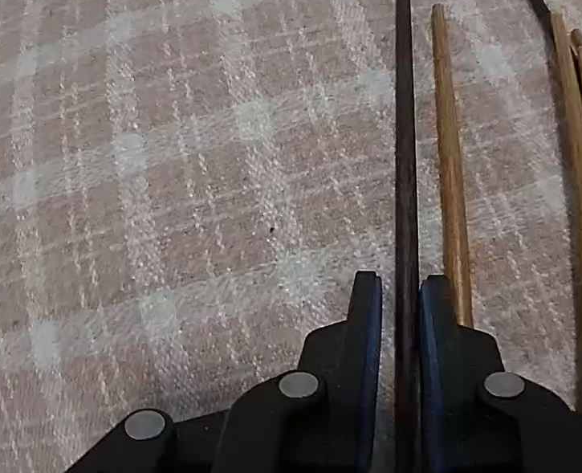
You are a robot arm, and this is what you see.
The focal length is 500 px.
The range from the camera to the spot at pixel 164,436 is 8 cm.
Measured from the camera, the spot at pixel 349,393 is 8 cm away.
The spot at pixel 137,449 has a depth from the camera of 7 cm.
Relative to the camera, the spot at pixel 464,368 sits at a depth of 9 cm.
